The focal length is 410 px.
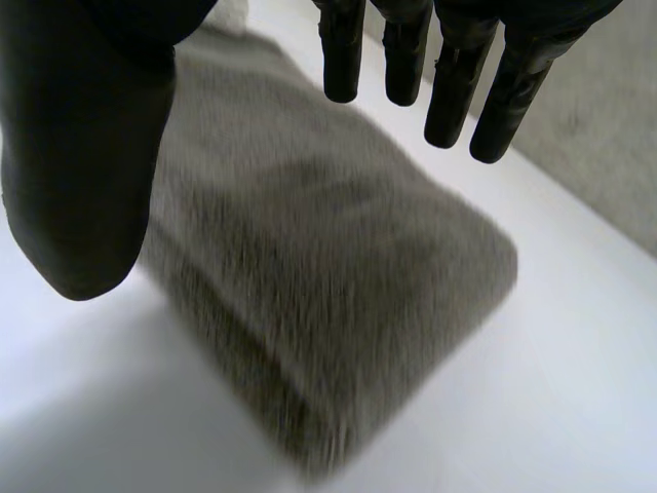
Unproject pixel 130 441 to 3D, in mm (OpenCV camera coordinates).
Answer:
(-75, 76, 154)

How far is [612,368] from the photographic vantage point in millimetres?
289

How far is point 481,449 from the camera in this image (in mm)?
202

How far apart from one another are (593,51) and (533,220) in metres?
0.278

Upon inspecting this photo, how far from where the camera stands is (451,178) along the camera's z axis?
40.8cm

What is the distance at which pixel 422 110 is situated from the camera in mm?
516

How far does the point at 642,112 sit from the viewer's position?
0.514 m

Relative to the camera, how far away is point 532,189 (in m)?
0.509

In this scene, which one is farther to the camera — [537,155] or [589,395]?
[537,155]

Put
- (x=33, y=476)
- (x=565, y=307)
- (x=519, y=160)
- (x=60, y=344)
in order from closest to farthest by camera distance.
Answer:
(x=33, y=476) → (x=60, y=344) → (x=565, y=307) → (x=519, y=160)

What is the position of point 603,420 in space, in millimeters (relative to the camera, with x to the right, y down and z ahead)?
(172, 110, 248)

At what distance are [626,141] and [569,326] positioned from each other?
369 millimetres

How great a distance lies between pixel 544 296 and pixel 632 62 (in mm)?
391

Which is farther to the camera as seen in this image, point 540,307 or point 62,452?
point 540,307

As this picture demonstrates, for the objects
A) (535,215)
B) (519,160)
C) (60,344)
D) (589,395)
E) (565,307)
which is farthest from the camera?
(519,160)

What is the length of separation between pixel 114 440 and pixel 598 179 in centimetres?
64.0

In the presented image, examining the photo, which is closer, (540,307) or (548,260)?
(540,307)

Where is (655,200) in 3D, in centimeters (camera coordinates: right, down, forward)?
(43.8, -5.6, 53.0)

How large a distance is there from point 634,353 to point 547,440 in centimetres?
15.7

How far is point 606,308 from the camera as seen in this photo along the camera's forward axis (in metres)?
0.355

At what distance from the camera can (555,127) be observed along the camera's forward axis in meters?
0.575

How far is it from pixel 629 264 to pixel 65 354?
1.852 ft

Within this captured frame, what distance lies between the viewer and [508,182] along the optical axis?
48.4cm
